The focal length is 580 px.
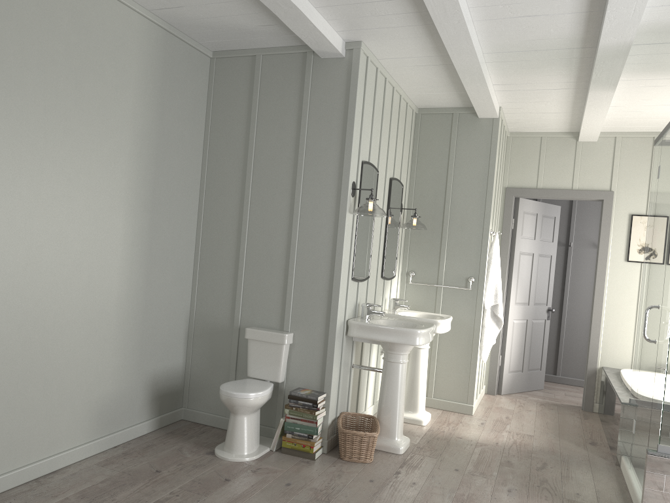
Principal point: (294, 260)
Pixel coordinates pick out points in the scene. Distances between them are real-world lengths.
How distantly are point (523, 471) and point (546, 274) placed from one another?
315 centimetres

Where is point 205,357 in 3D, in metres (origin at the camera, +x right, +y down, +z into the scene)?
(-0.67, 0.73, 4.33)

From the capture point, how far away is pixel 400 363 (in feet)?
13.4

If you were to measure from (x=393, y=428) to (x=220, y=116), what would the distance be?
2588 mm

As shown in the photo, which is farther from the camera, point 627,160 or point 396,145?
point 627,160

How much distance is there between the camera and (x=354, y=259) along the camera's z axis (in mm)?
4087

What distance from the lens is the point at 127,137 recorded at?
3.58 m

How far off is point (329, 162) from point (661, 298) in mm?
2178

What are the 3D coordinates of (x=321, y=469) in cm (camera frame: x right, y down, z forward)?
(17, 131, 363)

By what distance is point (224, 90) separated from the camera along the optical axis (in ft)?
14.1

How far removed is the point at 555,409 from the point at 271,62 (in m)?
4.31

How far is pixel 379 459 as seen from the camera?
3.90m

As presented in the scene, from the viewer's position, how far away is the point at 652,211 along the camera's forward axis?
13.0ft

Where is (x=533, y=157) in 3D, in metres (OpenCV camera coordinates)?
(2.49, -1.07, 6.01)

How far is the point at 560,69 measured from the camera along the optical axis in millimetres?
4065

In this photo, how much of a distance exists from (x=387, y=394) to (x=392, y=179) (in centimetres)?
179

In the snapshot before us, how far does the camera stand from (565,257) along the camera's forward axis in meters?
7.06

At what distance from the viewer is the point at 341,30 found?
12.1ft

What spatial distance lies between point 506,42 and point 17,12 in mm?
2836

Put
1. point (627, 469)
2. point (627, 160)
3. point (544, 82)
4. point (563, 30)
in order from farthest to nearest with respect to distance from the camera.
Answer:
point (627, 160) → point (544, 82) → point (627, 469) → point (563, 30)

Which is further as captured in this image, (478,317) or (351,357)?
(478,317)

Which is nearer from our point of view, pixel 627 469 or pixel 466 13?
pixel 466 13

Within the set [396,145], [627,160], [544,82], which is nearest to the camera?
[544,82]
